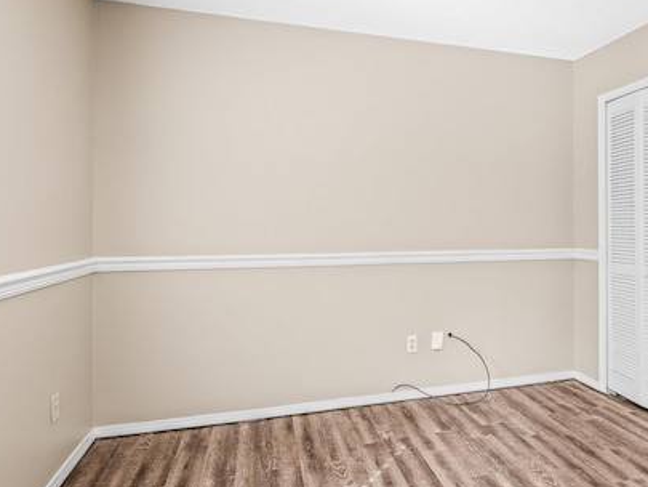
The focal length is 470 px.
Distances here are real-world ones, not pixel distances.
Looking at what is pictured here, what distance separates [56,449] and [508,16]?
10.8 ft

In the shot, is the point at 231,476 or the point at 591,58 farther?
the point at 591,58

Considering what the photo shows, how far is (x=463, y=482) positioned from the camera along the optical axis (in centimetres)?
216

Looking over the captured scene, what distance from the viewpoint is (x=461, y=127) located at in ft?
10.6

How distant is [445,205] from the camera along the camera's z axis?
3.22 meters

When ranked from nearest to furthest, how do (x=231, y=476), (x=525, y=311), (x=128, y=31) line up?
(x=231, y=476), (x=128, y=31), (x=525, y=311)

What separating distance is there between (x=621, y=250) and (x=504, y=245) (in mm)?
776

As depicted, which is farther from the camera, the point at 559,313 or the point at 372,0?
the point at 559,313

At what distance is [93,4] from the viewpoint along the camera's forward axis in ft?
9.09

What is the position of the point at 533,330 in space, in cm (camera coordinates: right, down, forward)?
(157, 65, 336)

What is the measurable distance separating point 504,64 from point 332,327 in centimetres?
224

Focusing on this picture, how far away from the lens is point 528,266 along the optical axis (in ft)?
11.0

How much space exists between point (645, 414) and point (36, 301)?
10.9ft

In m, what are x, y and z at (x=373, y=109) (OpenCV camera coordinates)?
(0.34, -0.89, 3.08)

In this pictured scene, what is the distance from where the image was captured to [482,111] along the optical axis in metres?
3.24

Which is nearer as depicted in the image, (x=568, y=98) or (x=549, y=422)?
(x=549, y=422)

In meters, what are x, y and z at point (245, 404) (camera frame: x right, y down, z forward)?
(-0.45, 0.97, 3.01)

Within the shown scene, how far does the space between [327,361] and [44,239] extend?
1.68 metres

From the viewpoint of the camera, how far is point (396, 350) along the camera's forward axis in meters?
3.17

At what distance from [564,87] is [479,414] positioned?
2462mm

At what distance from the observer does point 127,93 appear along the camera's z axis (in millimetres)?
2832

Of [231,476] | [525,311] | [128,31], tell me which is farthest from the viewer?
[525,311]

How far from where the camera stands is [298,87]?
117 inches
